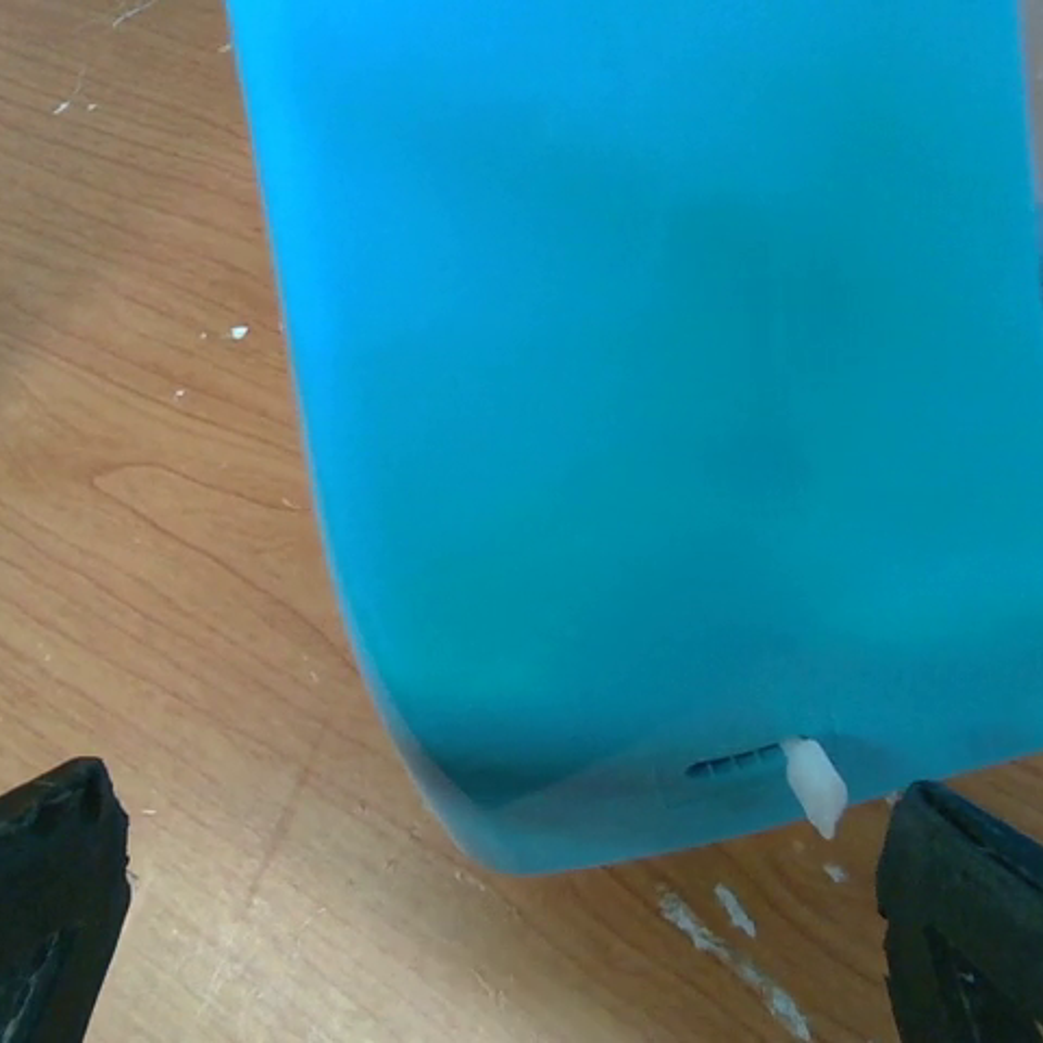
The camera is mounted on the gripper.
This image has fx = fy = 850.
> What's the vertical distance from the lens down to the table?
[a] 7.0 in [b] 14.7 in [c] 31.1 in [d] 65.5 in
a
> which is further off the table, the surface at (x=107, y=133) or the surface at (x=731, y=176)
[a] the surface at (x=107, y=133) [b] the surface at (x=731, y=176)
b
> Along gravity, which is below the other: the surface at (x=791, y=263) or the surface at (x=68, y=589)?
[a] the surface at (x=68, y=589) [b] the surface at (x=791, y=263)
a
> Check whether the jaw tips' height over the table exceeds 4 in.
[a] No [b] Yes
a
